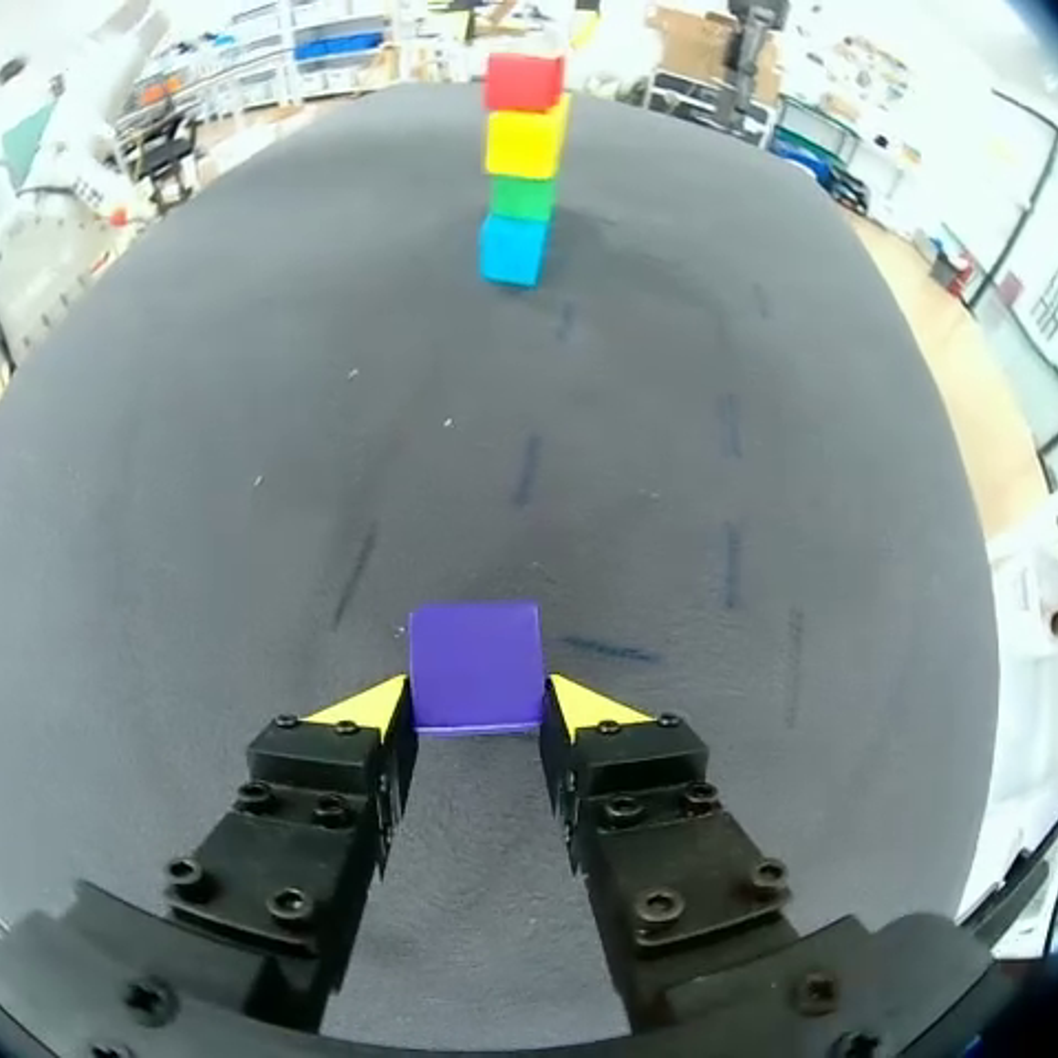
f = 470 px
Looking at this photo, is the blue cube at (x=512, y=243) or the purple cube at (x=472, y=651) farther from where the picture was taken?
the blue cube
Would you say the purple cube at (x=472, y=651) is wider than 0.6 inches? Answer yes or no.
yes
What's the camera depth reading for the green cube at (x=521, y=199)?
~7.4 inches
